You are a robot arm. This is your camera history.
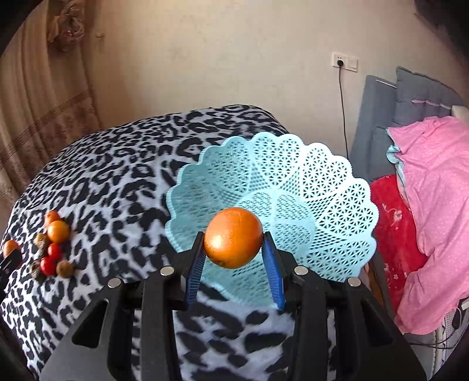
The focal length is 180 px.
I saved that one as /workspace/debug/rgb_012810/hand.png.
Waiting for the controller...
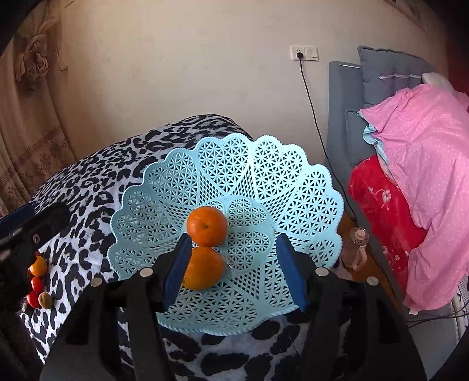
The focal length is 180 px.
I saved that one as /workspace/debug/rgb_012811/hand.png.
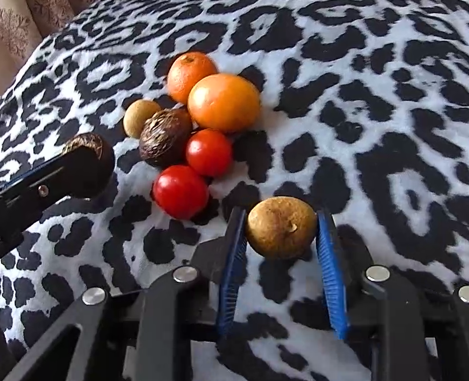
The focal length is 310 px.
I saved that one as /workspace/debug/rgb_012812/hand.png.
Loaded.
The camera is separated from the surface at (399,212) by 139 millimetres.
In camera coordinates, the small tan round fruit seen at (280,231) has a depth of 112 millimetres.
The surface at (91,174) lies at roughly 156 millimetres from the camera.
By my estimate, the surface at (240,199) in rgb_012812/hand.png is 170 millimetres from the camera.
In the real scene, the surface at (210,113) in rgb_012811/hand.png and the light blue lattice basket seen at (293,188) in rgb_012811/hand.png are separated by 859 millimetres, point to point.
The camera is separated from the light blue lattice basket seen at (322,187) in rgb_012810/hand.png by 217 millimetres.
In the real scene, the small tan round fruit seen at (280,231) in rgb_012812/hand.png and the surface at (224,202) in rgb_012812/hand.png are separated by 64 millimetres, point to point.
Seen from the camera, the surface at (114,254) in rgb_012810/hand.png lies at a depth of 184 millimetres.
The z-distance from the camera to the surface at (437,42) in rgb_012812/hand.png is 183 millimetres.
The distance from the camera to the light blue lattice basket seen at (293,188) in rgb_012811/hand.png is 189 millimetres.
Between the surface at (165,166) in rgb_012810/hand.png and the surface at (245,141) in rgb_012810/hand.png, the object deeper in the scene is the surface at (165,166) in rgb_012810/hand.png.
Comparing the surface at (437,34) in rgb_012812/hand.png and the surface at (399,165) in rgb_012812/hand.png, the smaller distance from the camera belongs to the surface at (399,165) in rgb_012812/hand.png.
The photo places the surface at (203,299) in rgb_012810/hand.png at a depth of 151 millimetres.
